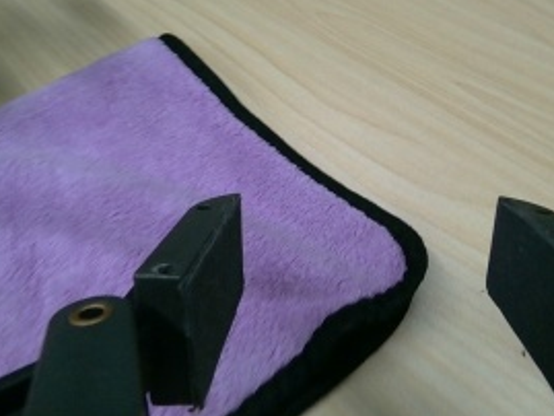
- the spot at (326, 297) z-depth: 15.0 cm
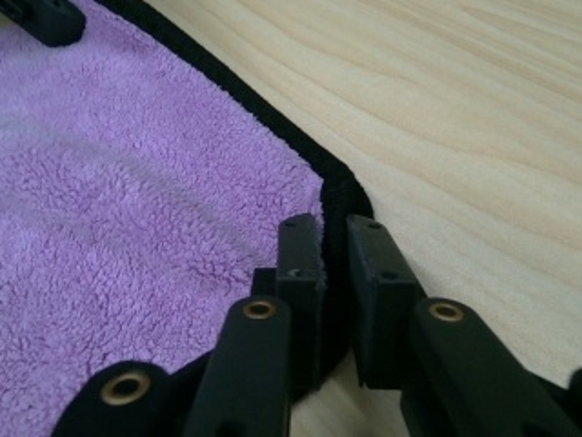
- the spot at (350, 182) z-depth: 10.7 cm
